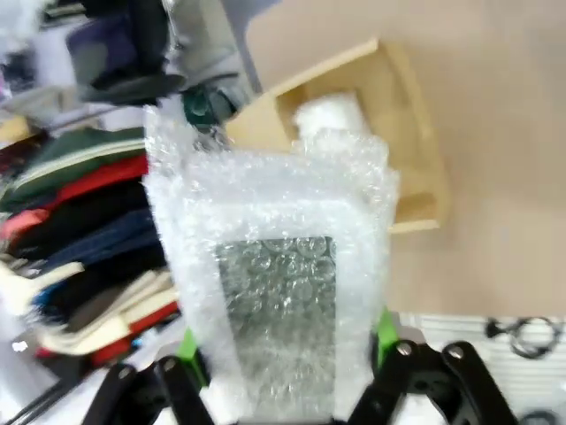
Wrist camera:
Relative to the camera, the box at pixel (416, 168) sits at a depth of 44.7 centimeters.
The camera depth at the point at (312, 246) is 10.0 centimeters.
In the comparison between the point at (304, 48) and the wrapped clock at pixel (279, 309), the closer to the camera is the wrapped clock at pixel (279, 309).
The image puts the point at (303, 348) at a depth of 11.6 centimeters.
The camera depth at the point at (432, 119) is 39.9 centimeters.
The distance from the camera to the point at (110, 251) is 119.2 centimeters.
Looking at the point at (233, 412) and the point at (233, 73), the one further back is the point at (233, 73).
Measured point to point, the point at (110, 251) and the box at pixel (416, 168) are 120.0 centimeters apart.
